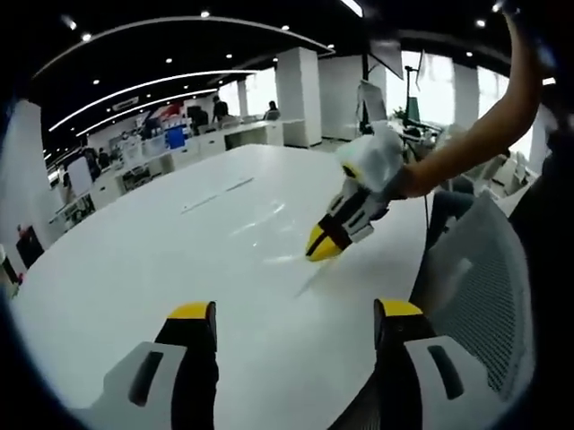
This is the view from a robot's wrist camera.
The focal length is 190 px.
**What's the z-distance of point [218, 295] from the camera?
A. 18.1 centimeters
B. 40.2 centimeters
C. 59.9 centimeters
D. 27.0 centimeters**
D.

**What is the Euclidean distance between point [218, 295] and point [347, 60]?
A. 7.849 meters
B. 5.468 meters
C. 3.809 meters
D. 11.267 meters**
B.

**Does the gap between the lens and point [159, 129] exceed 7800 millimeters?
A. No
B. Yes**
A.

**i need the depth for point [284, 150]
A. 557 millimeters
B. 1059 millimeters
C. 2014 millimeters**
B.

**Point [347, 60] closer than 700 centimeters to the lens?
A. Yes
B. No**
A.

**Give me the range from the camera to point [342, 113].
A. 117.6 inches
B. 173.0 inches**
B.

